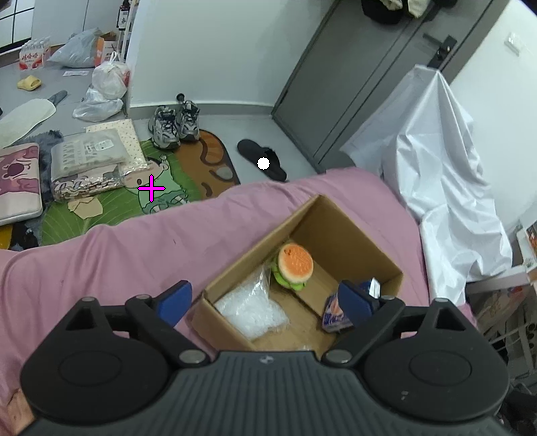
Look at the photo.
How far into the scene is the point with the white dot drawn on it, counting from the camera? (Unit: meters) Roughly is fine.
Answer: 1.13
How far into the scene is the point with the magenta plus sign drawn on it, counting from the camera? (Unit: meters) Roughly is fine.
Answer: 0.84
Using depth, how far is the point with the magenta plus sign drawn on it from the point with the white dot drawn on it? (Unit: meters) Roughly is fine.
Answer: 0.52
